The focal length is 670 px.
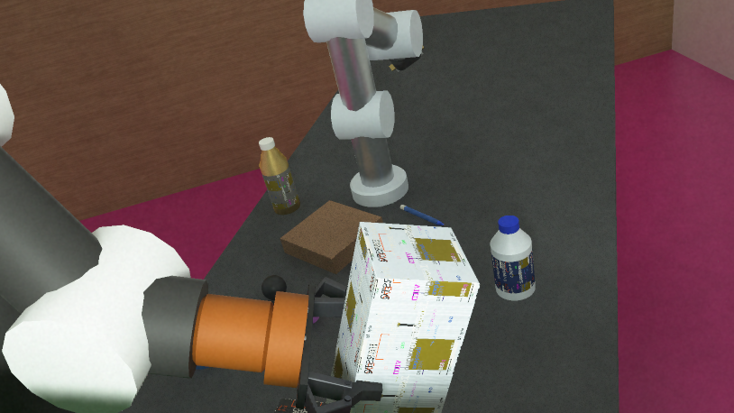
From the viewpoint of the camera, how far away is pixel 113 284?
46.6 centimetres

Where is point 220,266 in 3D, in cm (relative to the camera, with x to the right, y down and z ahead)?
(-28.1, 11.5, 127.3)

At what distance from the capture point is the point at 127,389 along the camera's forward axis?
1.507 feet

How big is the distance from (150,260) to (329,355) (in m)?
0.560

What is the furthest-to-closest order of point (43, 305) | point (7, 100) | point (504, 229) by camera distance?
1. point (504, 229)
2. point (7, 100)
3. point (43, 305)

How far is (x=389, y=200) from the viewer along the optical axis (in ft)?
4.340

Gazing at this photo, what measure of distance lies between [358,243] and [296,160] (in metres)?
1.094

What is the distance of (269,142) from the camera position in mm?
1309

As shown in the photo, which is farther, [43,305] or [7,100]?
[7,100]

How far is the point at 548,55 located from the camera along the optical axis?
1776 millimetres

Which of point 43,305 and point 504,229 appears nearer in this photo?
point 43,305

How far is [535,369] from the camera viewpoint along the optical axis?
915 millimetres

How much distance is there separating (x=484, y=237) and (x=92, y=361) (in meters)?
0.834

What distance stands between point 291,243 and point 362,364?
0.765m

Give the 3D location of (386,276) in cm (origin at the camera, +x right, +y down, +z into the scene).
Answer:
(1.3, 4.6, 44.3)

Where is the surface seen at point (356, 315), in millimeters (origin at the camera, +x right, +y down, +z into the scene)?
(-8, 80, 490)

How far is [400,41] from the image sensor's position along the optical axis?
1.273 m

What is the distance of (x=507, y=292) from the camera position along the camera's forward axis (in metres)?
1.030

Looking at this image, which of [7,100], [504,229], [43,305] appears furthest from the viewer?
[504,229]

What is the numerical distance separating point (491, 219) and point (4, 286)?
0.900m

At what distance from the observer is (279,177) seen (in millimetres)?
1333

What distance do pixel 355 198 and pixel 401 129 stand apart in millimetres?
316
